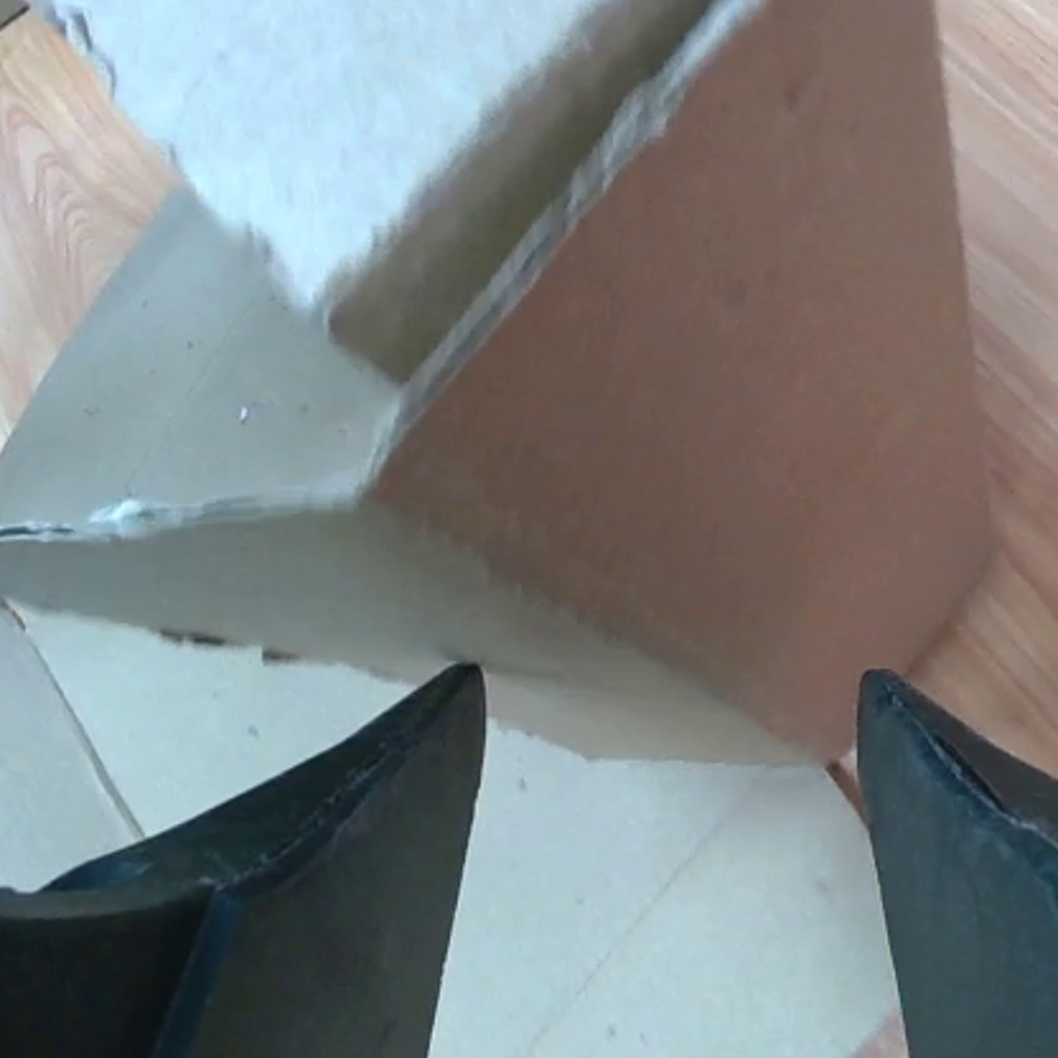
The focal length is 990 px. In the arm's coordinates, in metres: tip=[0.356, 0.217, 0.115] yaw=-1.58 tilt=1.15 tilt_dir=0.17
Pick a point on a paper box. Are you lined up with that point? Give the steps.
Paper box: pixel (535, 349)
Where the gripper would land if lowered vertically: (634, 688)
Offset right in the picture ≈ 0.023 m, ignoring height (the point only appears left of the landing spot because of the viewpoint)
Offset up in the picture ≈ 0.020 m
Picture right, in the arm's axes = (cos(yaw), sin(yaw)) = (cos(-1.58), sin(-1.58)) = (-0.009, -1.000)
Picture up, in the arm's axes = (-sin(yaw), cos(yaw)) = (1.000, -0.009)
Move = offset right · picture right + offset up · picture up = 0.023 · (-0.009, -1.000) + 0.020 · (1.000, -0.009) = (0.020, -0.023) m
Goal = tip + move = (0.356, 0.217) + (0.020, -0.023) = (0.376, 0.194) m
Distance to move = √(0.020² + (-0.023)²) = 0.030 m
Lined up (within 0.02 m)? 0.030 ≥ 0.02, so no
